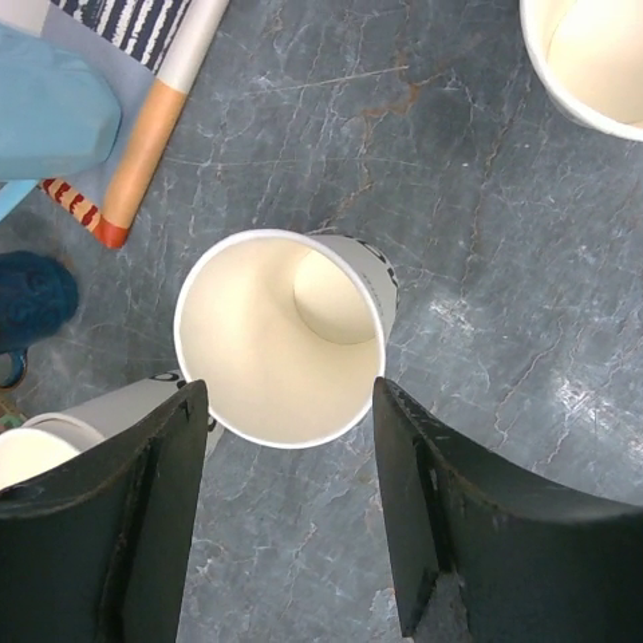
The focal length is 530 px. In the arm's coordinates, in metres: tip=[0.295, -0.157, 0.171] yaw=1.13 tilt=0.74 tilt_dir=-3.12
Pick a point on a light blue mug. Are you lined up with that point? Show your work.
Light blue mug: pixel (18, 93)
Where the gripper would land if it went straight down: (397, 298)
Offset right in the picture ≈ -0.162 m
Offset up in the picture ≈ 0.102 m
Picture right, in the arm's axes = (cos(yaw), sin(yaw)) = (cos(1.13), sin(1.13)) = (0.427, 0.904)
Picture up, in the arm's axes = (-sin(yaw), cos(yaw)) = (-0.904, 0.427)
Move = offset right × picture right + offset up × picture up = -0.162 × (0.427, 0.904) + 0.102 × (-0.904, 0.427) = (-0.161, -0.103) m
New position = tip + move = (0.295, -0.157) + (-0.161, -0.103) = (0.134, -0.260) m
Length of the move = √((-0.161)² + (-0.103)²) = 0.191 m
Lined up (within 0.02 m)? 0.191 ≥ 0.02, so no
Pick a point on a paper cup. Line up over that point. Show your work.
Paper cup: pixel (286, 314)
Where the gripper would land if it went straight down: (397, 298)
Offset right in the picture ≈ -0.061 m
Offset up in the picture ≈ -0.011 m
Picture right, in the arm's axes = (cos(yaw), sin(yaw)) = (cos(1.13), sin(1.13)) = (0.427, 0.904)
Picture up, in the arm's axes = (-sin(yaw), cos(yaw)) = (-0.904, 0.427)
Move = offset right × picture right + offset up × picture up = -0.061 × (0.427, 0.904) + (-0.011) × (-0.904, 0.427) = (-0.016, -0.060) m
New position = tip + move = (0.295, -0.157) + (-0.016, -0.060) = (0.279, -0.217) m
Length of the move = √((-0.016)² + (-0.060)²) = 0.062 m
Lined up to begin with (within 0.02 m)? 0.062 ≥ 0.02, so no
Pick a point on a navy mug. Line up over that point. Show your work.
Navy mug: pixel (27, 307)
Where the gripper would land if it went straight down: (397, 298)
Offset right in the picture ≈ -0.222 m
Offset up in the picture ≈ -0.012 m
Picture right, in the arm's axes = (cos(yaw), sin(yaw)) = (cos(1.13), sin(1.13)) = (0.427, 0.904)
Picture up, in the arm's axes = (-sin(yaw), cos(yaw)) = (-0.904, 0.427)
Move = offset right × picture right + offset up × picture up = -0.222 × (0.427, 0.904) + (-0.012) × (-0.904, 0.427) = (-0.084, -0.206) m
New position = tip + move = (0.295, -0.157) + (-0.084, -0.206) = (0.211, -0.363) m
Length of the move = √((-0.084)² + (-0.206)²) = 0.222 m
Lined up to begin with (within 0.02 m)? 0.222 ≥ 0.02, so no
